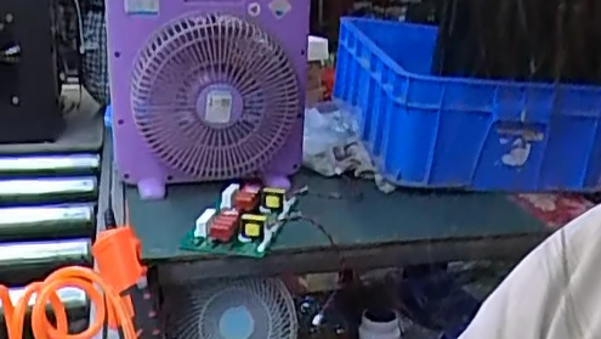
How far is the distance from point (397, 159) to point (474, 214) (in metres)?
0.163

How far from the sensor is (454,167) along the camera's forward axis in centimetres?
119.1

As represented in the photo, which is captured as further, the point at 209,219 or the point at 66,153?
the point at 66,153

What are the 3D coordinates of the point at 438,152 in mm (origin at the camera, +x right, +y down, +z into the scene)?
(229, -28, 1176)

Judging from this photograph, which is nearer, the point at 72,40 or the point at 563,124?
the point at 563,124

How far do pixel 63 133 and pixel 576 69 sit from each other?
988 mm

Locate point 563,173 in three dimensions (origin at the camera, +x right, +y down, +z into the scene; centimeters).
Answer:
(44.9, 0.6, 120.5)

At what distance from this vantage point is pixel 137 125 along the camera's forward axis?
1.064 metres

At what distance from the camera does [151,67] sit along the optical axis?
103.2cm

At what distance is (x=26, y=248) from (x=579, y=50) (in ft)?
2.972

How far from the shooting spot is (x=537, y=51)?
113.7cm

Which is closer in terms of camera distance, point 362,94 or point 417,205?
point 417,205

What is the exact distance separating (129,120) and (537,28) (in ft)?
2.127

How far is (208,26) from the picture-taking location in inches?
42.03

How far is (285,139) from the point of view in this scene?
1.171 meters

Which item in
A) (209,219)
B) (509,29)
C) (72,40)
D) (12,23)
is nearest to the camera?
(209,219)

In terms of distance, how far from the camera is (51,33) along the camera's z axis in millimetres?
1489

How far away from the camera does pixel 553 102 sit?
1.168 meters

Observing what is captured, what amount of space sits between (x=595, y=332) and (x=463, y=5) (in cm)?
100.5

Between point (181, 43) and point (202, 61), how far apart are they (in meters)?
0.040

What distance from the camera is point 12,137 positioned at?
1402 millimetres

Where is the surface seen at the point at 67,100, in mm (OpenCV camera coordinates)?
(-525, -156, 1639)

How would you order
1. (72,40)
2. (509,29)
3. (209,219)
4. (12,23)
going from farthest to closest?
(72,40), (12,23), (509,29), (209,219)
